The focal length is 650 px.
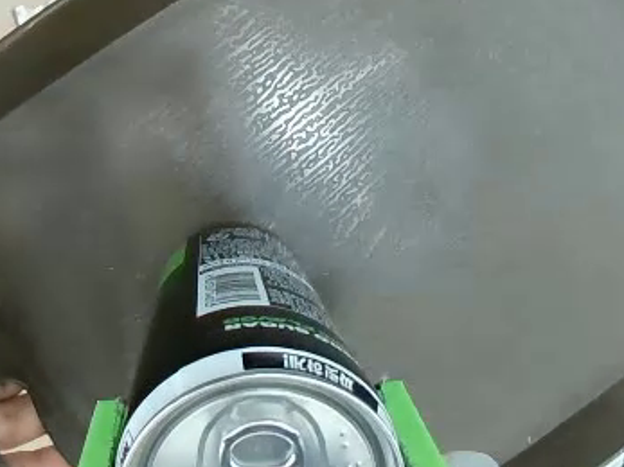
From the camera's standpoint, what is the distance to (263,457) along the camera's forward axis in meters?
0.112

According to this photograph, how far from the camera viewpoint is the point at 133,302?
260mm

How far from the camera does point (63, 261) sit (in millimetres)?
252

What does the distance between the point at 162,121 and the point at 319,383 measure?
16.1cm

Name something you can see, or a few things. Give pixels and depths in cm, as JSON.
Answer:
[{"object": "can", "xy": [245, 302], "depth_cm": 15.1}, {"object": "tray", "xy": [470, 133], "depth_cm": 26.6}]

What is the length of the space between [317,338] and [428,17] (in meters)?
0.169

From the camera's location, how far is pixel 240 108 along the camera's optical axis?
250 mm

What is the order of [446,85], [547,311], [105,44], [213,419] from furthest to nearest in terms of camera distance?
[547,311] > [446,85] > [105,44] > [213,419]

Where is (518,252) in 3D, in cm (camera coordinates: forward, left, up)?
(28.2, -9.3, -0.8)

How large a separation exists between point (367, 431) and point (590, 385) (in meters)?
0.237

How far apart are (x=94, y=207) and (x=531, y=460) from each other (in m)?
0.240

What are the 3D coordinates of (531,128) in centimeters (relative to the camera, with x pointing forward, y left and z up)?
(27.0, -9.6, 4.5)

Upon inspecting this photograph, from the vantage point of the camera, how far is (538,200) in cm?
27.8

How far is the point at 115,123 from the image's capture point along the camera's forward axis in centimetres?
24.4

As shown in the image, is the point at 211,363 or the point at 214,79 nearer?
the point at 211,363

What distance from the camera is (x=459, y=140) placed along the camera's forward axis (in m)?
0.266

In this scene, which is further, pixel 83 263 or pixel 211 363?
pixel 83 263

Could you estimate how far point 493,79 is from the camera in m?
0.263
